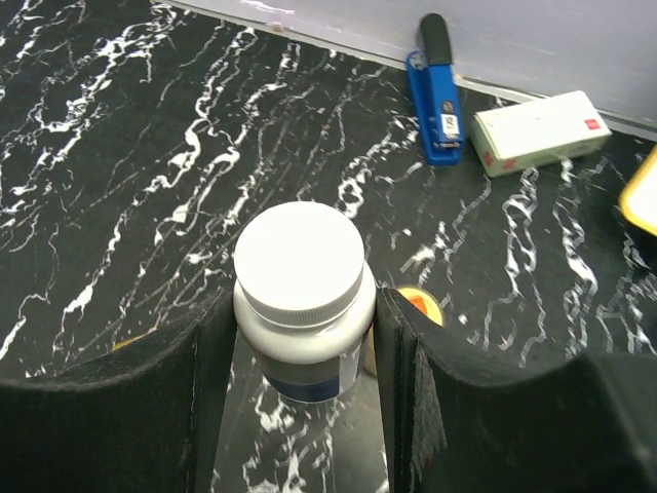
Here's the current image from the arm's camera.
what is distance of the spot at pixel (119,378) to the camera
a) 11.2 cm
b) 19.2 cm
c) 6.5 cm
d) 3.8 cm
c) 6.5 cm
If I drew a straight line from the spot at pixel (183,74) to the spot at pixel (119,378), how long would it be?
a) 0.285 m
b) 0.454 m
b) 0.454 m
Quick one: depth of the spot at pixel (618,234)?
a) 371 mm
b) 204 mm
a) 371 mm
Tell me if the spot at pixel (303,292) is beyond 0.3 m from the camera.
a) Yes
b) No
b) No
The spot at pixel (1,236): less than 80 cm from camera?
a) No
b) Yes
b) Yes
